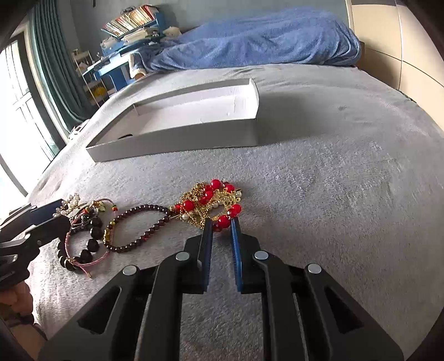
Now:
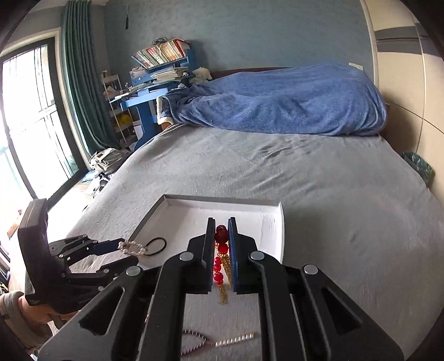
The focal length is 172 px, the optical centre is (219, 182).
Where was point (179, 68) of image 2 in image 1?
[149, 28]
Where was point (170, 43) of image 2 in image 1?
[138, 9]
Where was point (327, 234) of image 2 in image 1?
[309, 105]
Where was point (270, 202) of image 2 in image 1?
[241, 82]
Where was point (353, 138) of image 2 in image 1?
[327, 66]
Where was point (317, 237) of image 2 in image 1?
[298, 106]
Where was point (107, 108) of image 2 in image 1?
[81, 83]
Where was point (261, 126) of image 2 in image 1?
[232, 61]
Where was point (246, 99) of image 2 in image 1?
[216, 40]
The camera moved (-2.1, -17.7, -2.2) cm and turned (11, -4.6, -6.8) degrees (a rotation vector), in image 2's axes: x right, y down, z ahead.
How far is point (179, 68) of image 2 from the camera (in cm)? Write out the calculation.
In image 1: (149, 28)
Lens distortion: too large to triangulate
Depth by eye ~ 111.9 cm
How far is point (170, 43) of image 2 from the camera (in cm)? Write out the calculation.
In image 1: (138, 9)
Lens distortion: too large to triangulate
Depth by eye ~ 120.5 cm
